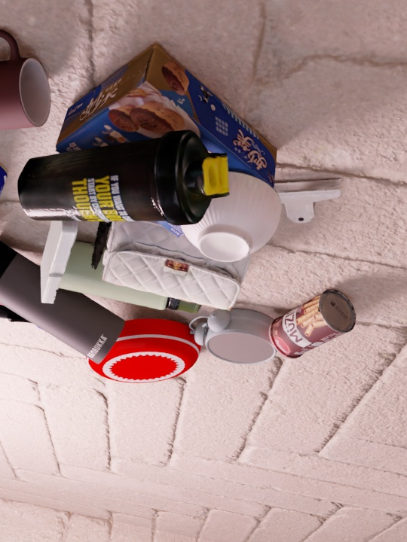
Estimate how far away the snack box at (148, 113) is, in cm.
78.7
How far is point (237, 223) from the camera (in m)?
0.745
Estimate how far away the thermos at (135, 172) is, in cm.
72.7
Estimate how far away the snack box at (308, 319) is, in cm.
105.4
